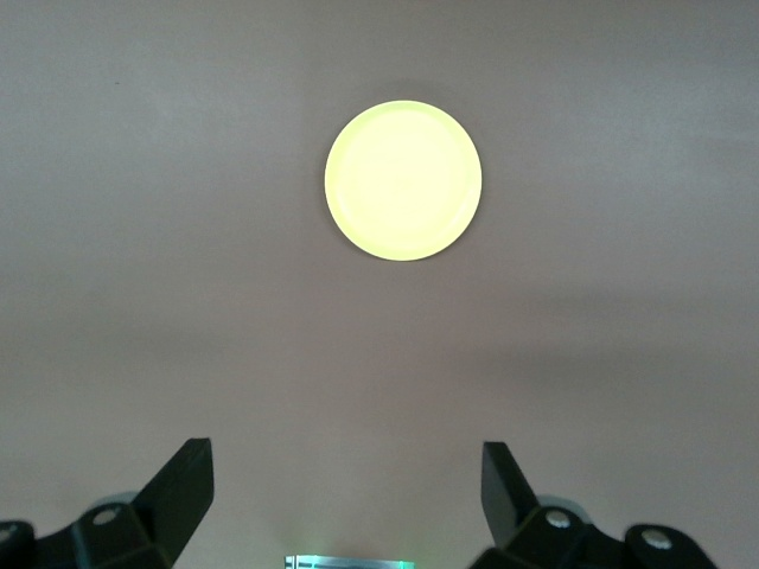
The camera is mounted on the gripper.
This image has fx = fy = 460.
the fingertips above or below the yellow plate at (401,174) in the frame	below
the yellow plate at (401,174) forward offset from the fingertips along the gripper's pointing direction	40.5 cm
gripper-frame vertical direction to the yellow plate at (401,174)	up
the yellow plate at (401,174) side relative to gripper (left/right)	right
